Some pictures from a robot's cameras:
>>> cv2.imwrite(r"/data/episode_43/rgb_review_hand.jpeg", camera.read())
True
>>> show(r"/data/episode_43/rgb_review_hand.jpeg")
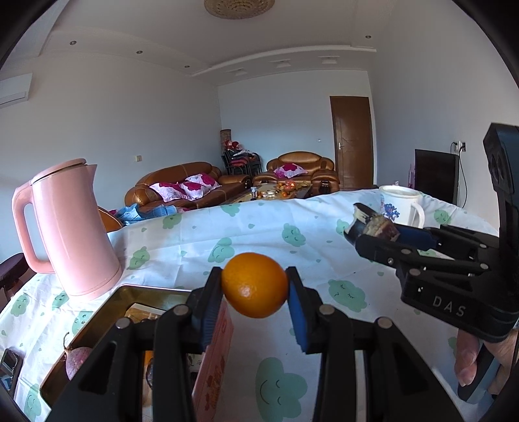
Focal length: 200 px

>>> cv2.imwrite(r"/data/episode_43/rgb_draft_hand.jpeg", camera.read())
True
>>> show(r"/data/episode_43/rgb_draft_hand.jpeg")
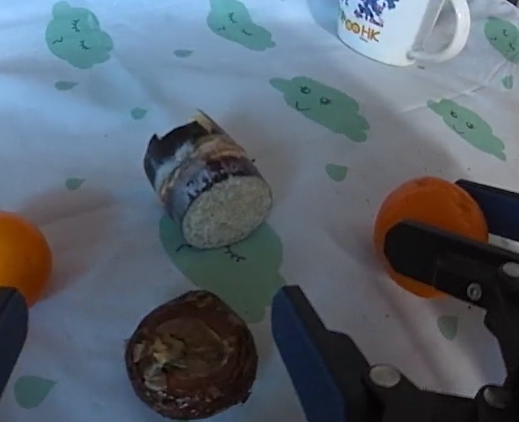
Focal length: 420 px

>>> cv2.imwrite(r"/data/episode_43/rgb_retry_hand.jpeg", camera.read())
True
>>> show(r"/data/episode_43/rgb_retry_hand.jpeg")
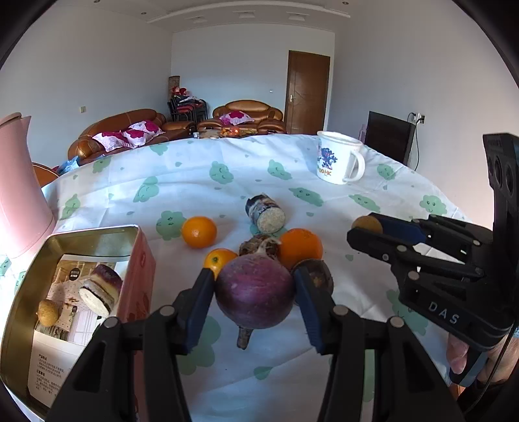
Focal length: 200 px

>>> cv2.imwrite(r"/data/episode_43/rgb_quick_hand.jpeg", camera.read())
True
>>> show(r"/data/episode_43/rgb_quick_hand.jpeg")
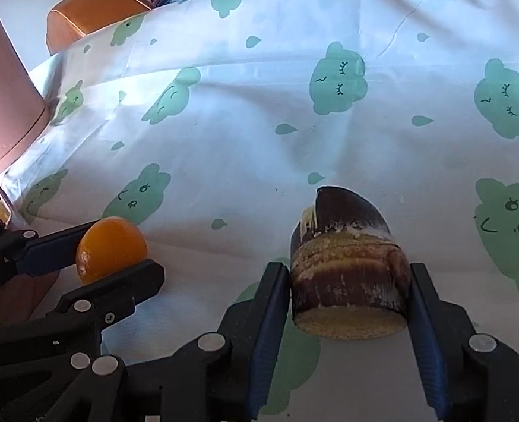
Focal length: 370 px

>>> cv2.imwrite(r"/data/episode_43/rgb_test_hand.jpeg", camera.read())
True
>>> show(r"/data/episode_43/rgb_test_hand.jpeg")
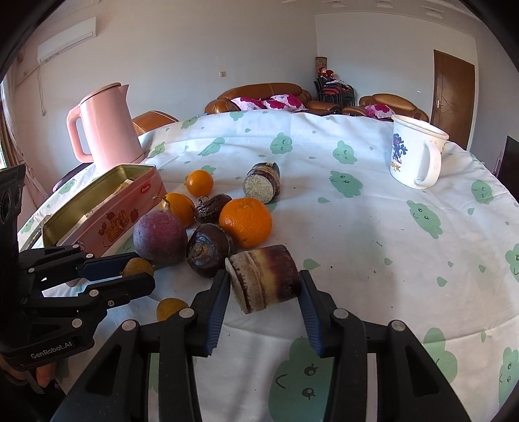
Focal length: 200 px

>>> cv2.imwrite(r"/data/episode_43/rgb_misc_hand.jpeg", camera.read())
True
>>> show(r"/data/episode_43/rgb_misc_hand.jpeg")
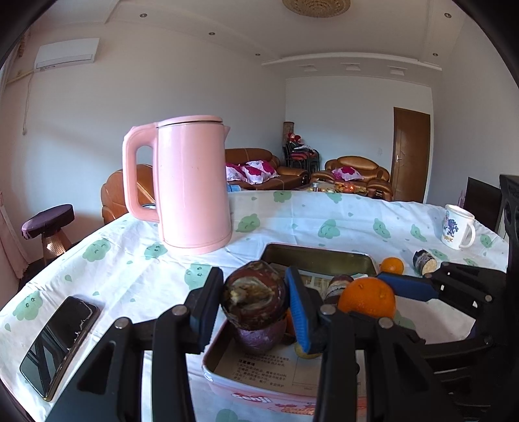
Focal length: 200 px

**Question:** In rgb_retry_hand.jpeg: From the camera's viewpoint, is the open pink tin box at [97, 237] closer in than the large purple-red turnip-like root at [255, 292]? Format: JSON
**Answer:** {"value": false}

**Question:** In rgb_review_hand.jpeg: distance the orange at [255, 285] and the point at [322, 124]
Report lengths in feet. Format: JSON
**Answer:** {"value_ft": 14.4}

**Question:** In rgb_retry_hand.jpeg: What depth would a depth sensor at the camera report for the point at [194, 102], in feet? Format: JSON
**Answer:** {"value_ft": 10.8}

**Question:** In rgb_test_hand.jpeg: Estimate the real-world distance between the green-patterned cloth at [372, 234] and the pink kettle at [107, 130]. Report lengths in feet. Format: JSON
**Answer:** {"value_ft": 1.8}

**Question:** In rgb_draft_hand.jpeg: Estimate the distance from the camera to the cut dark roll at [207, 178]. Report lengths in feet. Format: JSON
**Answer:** {"value_ft": 0.5}

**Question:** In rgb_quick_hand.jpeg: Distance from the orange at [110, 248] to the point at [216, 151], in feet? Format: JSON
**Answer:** {"value_ft": 0.3}

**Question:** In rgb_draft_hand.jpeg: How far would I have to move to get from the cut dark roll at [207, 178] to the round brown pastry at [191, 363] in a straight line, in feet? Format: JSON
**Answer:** {"value_ft": 0.2}

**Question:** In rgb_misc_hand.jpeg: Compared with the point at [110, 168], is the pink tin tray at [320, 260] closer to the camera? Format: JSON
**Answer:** {"value": true}

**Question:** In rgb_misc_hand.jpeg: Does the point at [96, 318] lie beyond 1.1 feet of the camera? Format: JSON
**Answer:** {"value": false}

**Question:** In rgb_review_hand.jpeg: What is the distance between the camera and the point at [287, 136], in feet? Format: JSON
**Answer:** {"value_ft": 13.0}

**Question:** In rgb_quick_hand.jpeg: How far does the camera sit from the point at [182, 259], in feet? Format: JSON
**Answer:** {"value_ft": 0.6}

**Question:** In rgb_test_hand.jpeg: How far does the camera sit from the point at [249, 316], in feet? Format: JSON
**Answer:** {"value_ft": 0.4}

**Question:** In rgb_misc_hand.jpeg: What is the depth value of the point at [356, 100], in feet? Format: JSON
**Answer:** {"value_ft": 10.7}

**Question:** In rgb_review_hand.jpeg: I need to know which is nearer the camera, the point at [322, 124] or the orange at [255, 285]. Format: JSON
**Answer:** {"value": "orange at [255, 285]"}

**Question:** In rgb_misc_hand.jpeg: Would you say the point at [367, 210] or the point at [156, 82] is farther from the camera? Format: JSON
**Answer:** {"value": "point at [156, 82]"}

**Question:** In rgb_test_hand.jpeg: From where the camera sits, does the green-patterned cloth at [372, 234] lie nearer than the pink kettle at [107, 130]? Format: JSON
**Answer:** {"value": true}

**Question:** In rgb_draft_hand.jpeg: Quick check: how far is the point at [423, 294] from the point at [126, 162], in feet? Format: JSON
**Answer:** {"value_ft": 0.5}

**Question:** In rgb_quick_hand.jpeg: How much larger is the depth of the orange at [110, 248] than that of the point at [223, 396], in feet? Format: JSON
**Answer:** {"value_ft": 0.3}

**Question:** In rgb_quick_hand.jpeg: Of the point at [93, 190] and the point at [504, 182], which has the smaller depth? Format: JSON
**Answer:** {"value": "point at [504, 182]"}

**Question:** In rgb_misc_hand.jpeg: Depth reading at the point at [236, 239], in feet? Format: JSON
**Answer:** {"value_ft": 1.2}

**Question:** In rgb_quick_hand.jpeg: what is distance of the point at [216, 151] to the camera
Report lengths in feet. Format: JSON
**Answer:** {"value_ft": 0.8}

